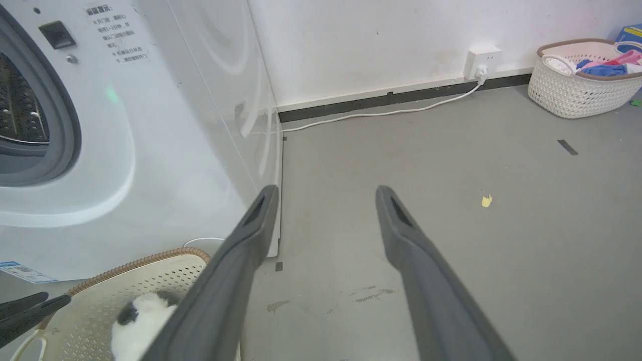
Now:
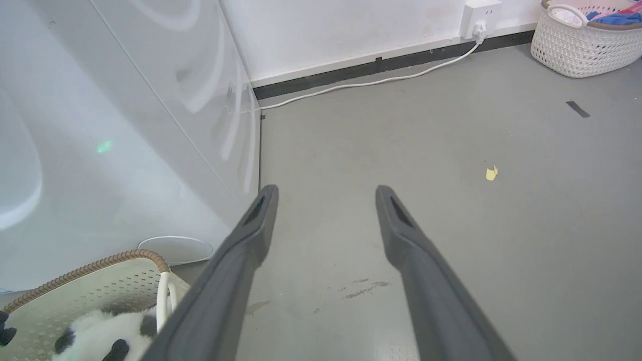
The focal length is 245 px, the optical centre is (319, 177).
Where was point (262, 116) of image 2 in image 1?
[284, 138]
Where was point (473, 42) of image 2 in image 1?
[475, 82]
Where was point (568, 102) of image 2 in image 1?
[559, 140]
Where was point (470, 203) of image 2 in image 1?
[467, 226]
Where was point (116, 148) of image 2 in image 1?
[195, 165]
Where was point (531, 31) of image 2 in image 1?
[528, 74]
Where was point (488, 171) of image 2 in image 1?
[484, 199]
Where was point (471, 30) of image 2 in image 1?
[474, 73]
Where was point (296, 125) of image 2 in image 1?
[314, 147]
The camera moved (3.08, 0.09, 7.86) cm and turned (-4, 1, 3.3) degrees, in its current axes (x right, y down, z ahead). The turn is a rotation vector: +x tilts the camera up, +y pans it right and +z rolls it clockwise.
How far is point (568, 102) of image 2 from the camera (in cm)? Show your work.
Match in image 1: (559, 140)
Lens distortion: too large to triangulate
Depth by eye: about 59.9 cm
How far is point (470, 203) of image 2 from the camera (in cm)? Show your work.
Match in image 1: (467, 226)
Lens distortion: small
Without the rotation = (467, 226) rotated by (4, -1, -3.3) degrees = (462, 200)
Disparity in x = 462 - 470 = -8 px, too small to triangulate
Depth by eye: about 47.9 cm
